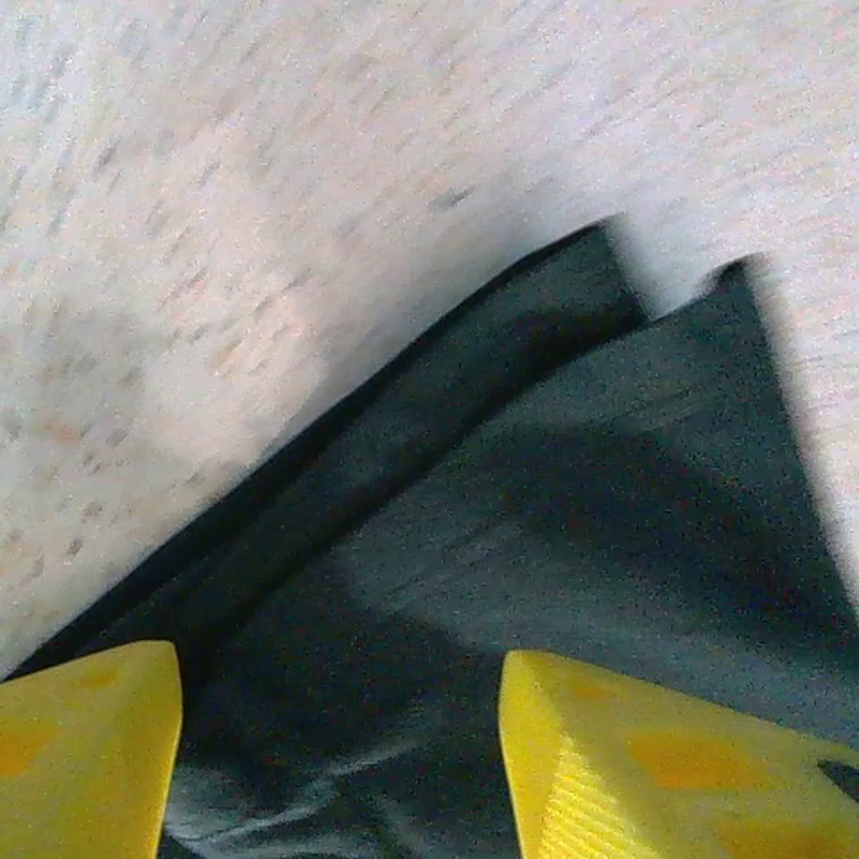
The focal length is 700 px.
The TCP must translate sideways to align with the dark cloth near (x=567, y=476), by 1.8 inches to the right.
Along where the gripper points, the separation between its tips and the dark cloth is 2.3 inches.
